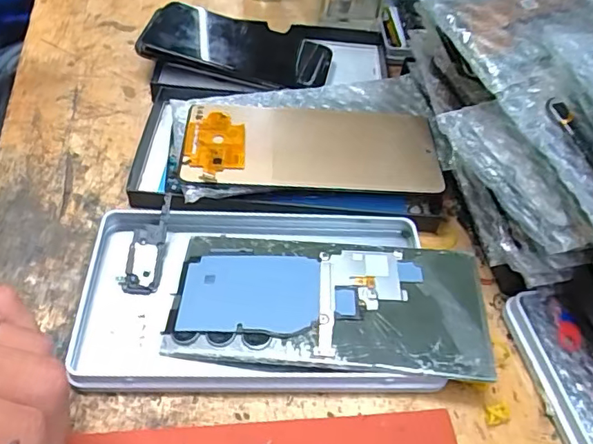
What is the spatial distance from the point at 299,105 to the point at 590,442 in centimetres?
24.9

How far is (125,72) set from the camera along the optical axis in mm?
400

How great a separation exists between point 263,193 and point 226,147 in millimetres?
39

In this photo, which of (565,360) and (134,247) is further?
(134,247)

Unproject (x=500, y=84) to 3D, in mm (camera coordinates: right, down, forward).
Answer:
(95, -64, 244)

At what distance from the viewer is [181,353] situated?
0.258 meters

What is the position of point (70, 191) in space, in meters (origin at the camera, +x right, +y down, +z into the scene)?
(-0.142, -0.019, 0.323)

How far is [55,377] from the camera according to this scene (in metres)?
0.190

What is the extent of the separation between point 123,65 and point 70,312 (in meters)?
0.222

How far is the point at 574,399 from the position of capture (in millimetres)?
244

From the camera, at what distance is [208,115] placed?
0.339 meters

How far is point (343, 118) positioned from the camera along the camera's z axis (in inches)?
13.57

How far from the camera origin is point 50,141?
13.76 inches

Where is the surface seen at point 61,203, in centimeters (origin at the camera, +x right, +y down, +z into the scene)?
(-14.5, -1.2, 31.7)

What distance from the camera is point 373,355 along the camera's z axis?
253mm

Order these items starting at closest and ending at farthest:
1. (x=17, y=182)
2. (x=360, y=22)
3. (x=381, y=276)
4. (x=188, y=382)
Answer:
(x=188, y=382)
(x=381, y=276)
(x=17, y=182)
(x=360, y=22)

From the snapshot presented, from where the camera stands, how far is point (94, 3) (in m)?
0.466

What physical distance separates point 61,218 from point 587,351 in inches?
11.55

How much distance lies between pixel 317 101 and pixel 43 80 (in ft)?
0.686

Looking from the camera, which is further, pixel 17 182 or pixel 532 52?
pixel 17 182

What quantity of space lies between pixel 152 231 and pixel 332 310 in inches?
4.33

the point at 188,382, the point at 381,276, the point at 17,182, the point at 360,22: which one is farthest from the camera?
the point at 360,22

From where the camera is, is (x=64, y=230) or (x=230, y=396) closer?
(x=230, y=396)
